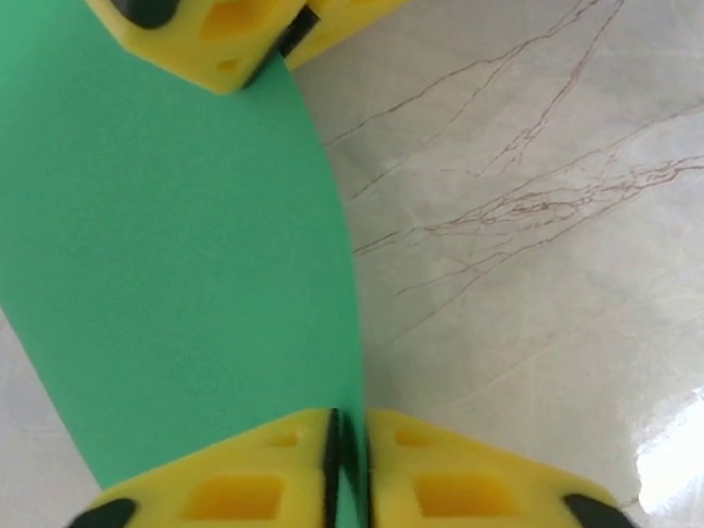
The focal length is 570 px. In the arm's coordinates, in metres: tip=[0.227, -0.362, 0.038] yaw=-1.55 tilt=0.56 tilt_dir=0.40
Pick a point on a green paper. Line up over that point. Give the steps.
Green paper: pixel (149, 220)
Spot straight below the gripper: (370, 405)
Offset right in the picture ≈ -0.046 m
Offset up in the picture ≈ 0.037 m
Picture right, in the arm's axes = (cos(yaw), sin(yaw)) = (cos(-1.55), sin(-1.55)) = (0.021, -1.000)
Picture up, in the arm's axes = (-sin(yaw), cos(yaw)) = (1.000, 0.021)
Move = offset right × picture right + offset up × picture up = -0.046 × (0.021, -1.000) + 0.037 × (1.000, 0.021) = (0.036, 0.047) m
Goal = tip + move = (0.227, -0.362) + (0.036, 0.047) = (0.263, -0.315) m
Distance to move = √(0.036² + 0.047²) = 0.059 m
Lined up before the move (within 0.02 m)? 0.059 ≥ 0.02, so no
